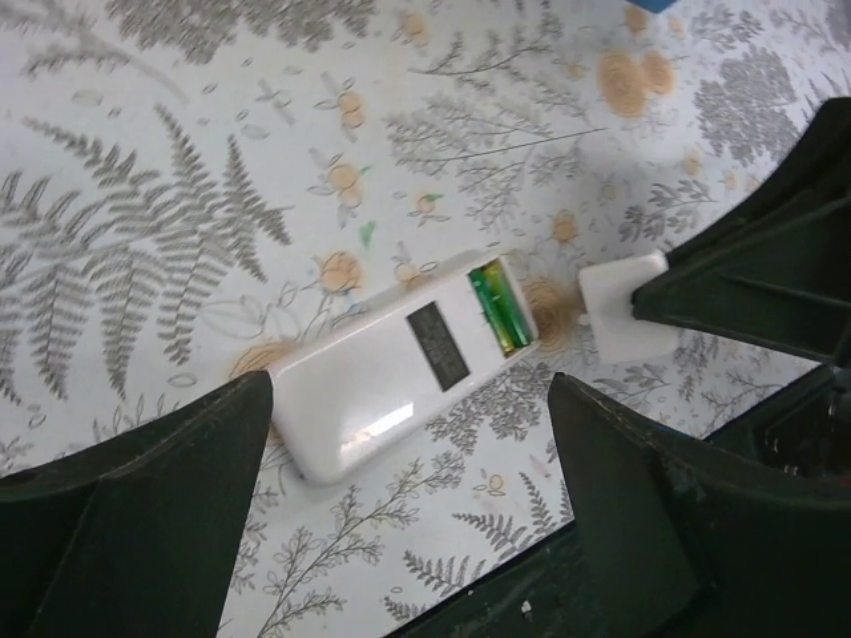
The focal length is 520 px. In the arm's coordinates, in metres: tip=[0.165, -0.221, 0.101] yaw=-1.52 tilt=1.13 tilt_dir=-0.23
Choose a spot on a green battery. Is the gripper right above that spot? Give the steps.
Green battery: at (476, 278)
Where the gripper would land: (332, 394)
Error right in the picture ≈ 0.069 m
Error up in the picture ≈ 0.056 m
Picture right, in the arm's axes = (cos(yaw), sin(yaw)) = (cos(-1.52), sin(-1.52)) = (0.051, -0.999)
Picture up, in the arm's axes = (-sin(yaw), cos(yaw)) = (0.999, 0.051)
Move = error right · picture right + error up · picture up = 0.069 · (0.051, -0.999) + 0.056 · (0.999, 0.051) = (0.059, -0.066) m
Target = tip + move = (0.165, -0.221) + (0.059, -0.066) = (0.224, -0.287) m
Length of the move = √(0.059² + (-0.066)²) = 0.089 m
Lined up (within 0.02 m)? 0.089 ≥ 0.02, so no
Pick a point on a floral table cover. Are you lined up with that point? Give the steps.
Floral table cover: at (226, 172)
Where the gripper would land: (332, 394)
Error right in the picture ≈ -0.042 m
Error up in the picture ≈ 0.088 m
Picture right, in the arm's axes = (cos(yaw), sin(yaw)) = (cos(-1.52), sin(-1.52)) = (0.051, -0.999)
Picture up, in the arm's axes = (-sin(yaw), cos(yaw)) = (0.999, 0.051)
Move = error right · picture right + error up · picture up = -0.042 · (0.051, -0.999) + 0.088 · (0.999, 0.051) = (0.086, 0.046) m
Target = tip + move = (0.165, -0.221) + (0.086, 0.046) = (0.251, -0.175) m
Length of the move = √(0.086² + 0.046²) = 0.098 m
Lined up (within 0.02 m)? 0.098 ≥ 0.02, so no
